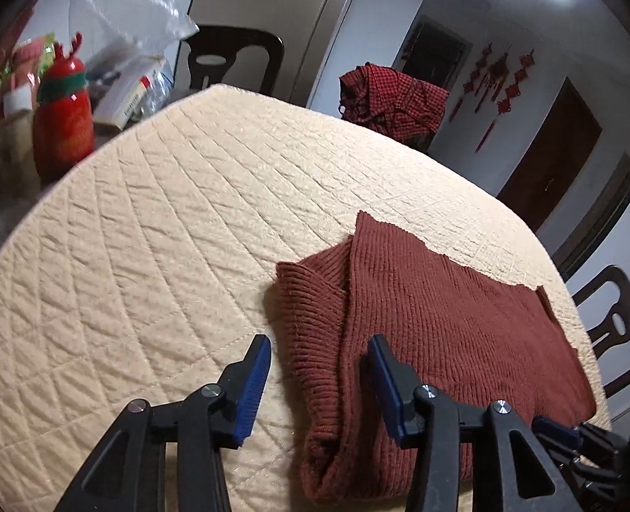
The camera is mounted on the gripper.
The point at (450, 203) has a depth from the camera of 15.2 inches.
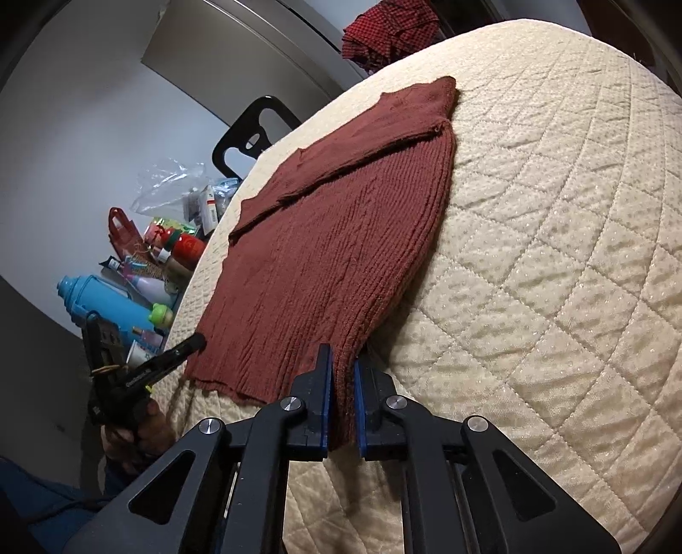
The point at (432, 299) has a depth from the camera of 4.8 inches.
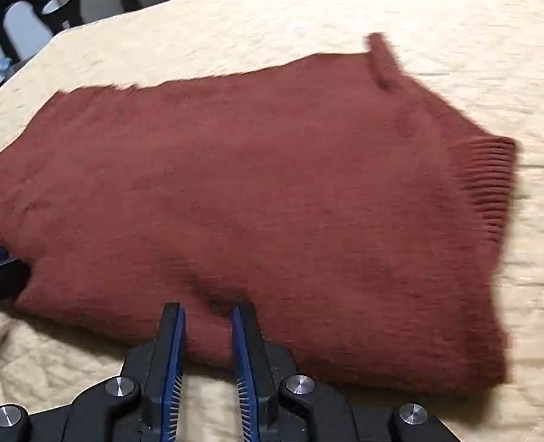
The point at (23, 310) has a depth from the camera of 6.0 inches.
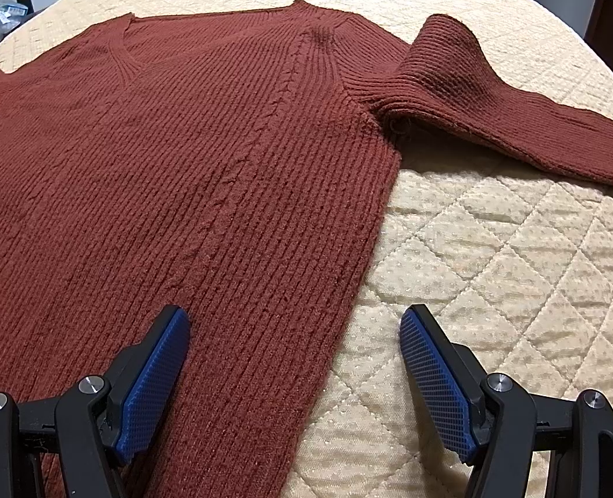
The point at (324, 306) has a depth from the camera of 4.7 inches.
